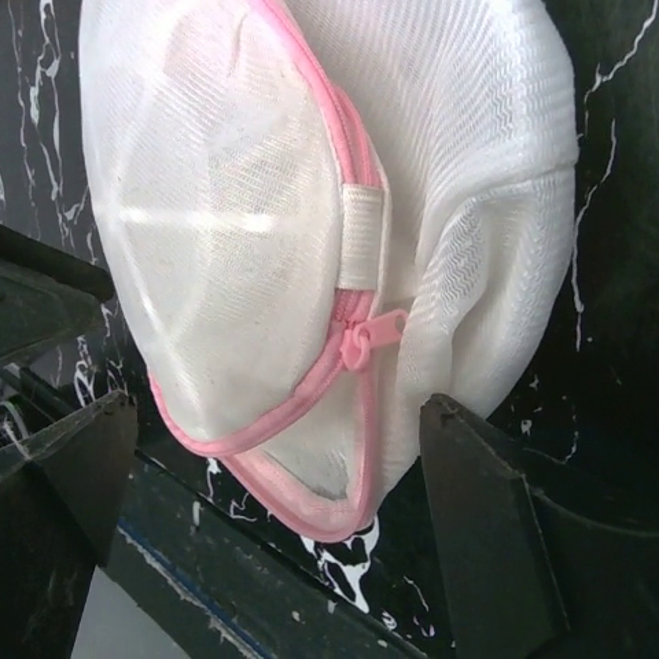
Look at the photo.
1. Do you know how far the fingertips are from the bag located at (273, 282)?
3.1 cm.
